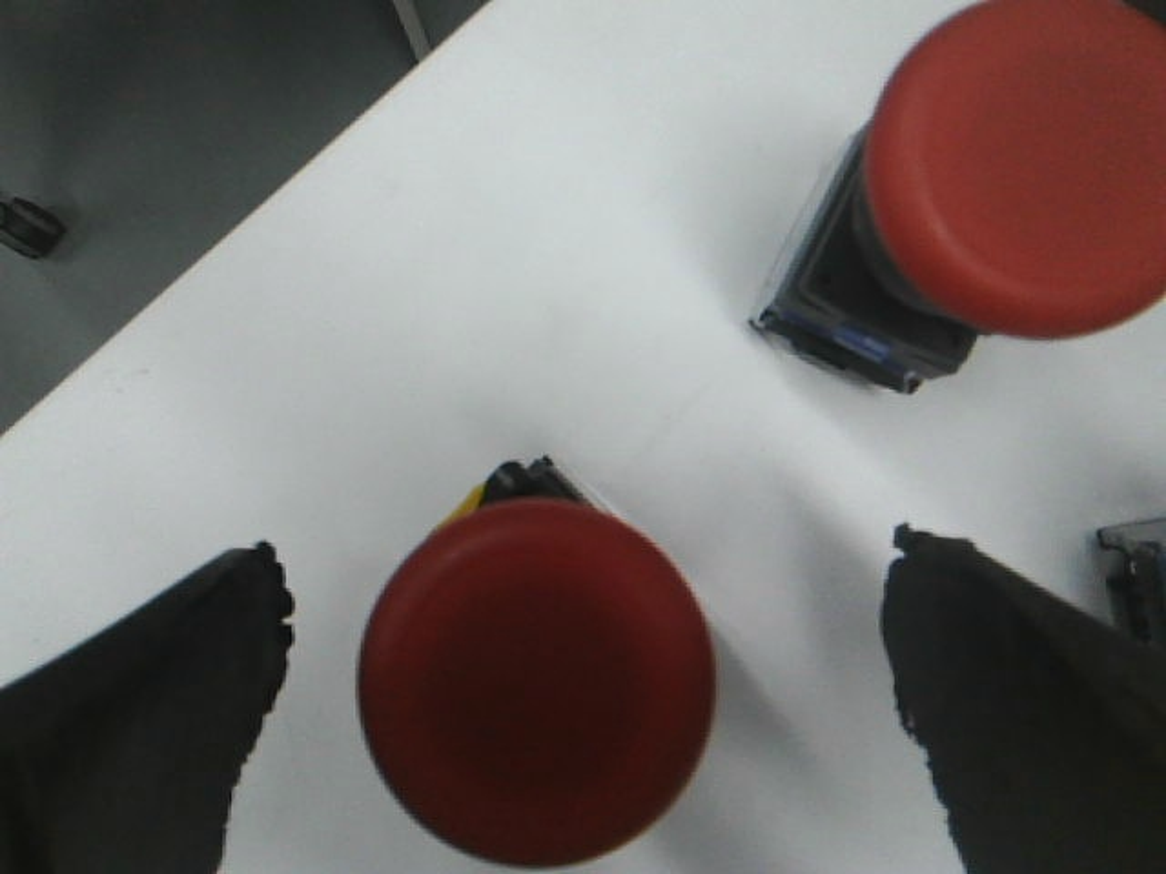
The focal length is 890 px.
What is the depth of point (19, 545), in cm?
17.0
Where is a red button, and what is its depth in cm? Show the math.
Pixel: (536, 656)
Edges: (409, 810), (663, 556)
Span in the image = √((663 - 409)² + (810 - 556)²) = 359 px
Physical span ≈ 3.7 cm
Distance from the camera = focal length × physical span / span in the image = 890 × 3.7 / 359 = 9.2 cm
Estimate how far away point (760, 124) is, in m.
0.173
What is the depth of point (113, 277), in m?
0.927
